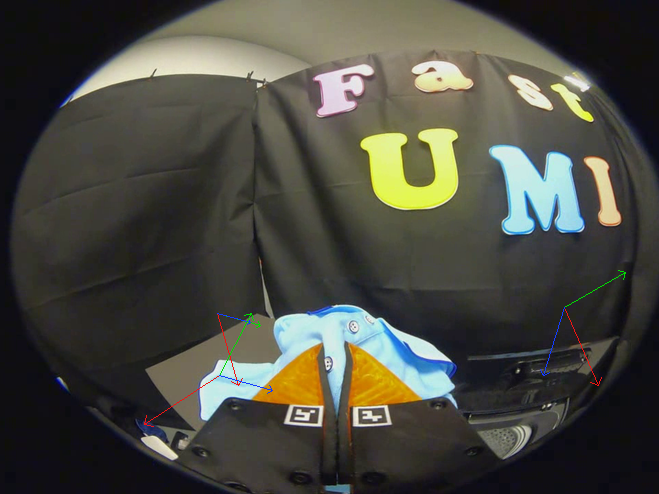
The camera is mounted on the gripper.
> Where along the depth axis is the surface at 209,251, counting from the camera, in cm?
~72.0 cm
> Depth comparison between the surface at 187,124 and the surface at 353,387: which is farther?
the surface at 187,124
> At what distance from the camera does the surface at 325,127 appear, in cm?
~75.6 cm
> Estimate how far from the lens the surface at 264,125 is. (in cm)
~80.1 cm
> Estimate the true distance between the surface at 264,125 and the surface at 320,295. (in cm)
~85.5 cm
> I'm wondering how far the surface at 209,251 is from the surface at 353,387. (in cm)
~77.4 cm
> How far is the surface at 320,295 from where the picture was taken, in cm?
~86.0 cm
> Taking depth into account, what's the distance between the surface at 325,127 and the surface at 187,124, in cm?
~55.9 cm
